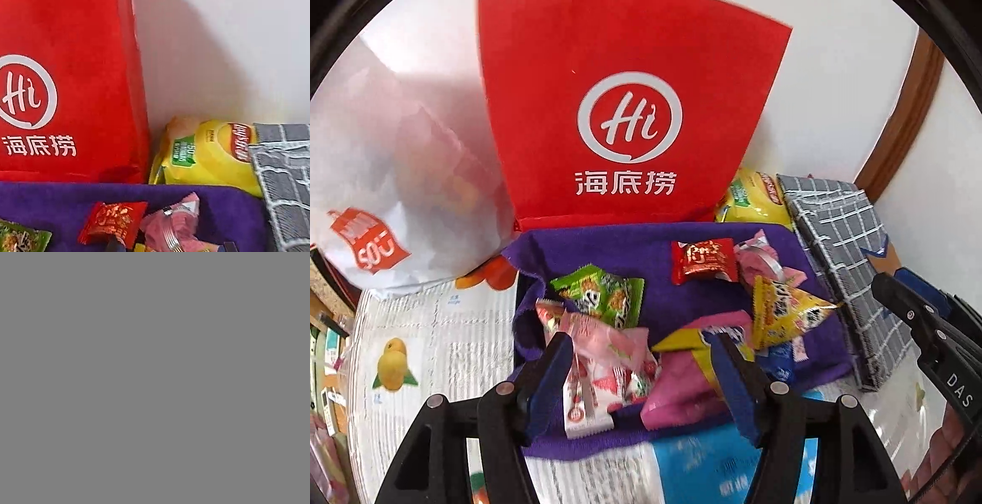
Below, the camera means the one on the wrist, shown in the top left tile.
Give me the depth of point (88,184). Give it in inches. about 12.3 in
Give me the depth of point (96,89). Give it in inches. about 9.9 in
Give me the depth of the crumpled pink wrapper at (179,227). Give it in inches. about 9.5 in
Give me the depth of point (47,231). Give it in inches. about 11.3 in
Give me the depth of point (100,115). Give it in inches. about 10.5 in
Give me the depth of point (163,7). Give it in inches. about 12.9 in
